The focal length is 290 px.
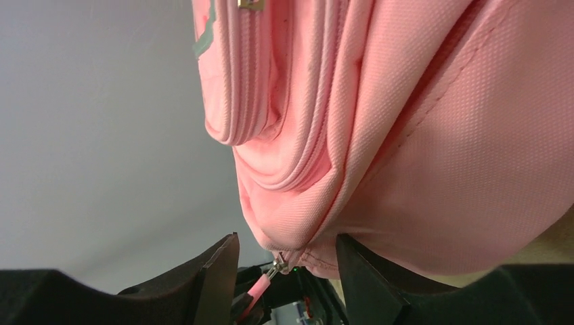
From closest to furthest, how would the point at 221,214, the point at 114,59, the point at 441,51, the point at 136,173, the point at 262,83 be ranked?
the point at 441,51
the point at 262,83
the point at 114,59
the point at 136,173
the point at 221,214

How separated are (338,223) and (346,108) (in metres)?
0.059

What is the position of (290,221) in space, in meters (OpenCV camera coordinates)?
(-0.001, 0.023, 0.126)

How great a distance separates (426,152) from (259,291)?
414mm

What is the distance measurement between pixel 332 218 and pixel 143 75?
0.550m

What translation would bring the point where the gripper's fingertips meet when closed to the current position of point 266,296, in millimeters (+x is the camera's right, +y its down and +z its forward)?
(-39, 172, 322)

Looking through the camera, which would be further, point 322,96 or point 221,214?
point 221,214

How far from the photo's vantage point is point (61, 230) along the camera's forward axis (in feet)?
1.989

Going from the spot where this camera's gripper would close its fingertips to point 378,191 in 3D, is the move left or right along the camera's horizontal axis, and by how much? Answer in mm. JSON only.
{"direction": "right", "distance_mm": 37}

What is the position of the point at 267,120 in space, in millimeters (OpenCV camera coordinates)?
(-11, -20, 126)

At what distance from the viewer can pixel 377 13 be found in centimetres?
8.0

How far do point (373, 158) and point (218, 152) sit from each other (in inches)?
22.94

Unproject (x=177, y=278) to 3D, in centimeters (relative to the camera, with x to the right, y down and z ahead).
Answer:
(-3.3, 3.2, 8.2)

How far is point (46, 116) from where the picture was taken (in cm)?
51.7

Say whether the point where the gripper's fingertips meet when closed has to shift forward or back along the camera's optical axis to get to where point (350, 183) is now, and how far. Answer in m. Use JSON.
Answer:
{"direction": "back", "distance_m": 0.041}

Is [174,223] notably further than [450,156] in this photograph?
Yes

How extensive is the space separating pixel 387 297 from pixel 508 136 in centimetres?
5.9

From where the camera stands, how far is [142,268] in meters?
0.711

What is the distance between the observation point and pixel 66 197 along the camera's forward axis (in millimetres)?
584

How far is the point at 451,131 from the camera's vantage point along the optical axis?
0.291ft

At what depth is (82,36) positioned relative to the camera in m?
0.488

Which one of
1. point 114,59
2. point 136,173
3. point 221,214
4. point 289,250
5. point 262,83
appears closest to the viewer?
point 262,83

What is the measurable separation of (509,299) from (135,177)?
682 millimetres

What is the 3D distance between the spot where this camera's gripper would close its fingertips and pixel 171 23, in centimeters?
52.3

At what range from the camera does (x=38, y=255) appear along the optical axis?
610 millimetres

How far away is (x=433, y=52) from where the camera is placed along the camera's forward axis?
0.257 ft

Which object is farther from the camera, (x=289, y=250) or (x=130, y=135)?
(x=130, y=135)
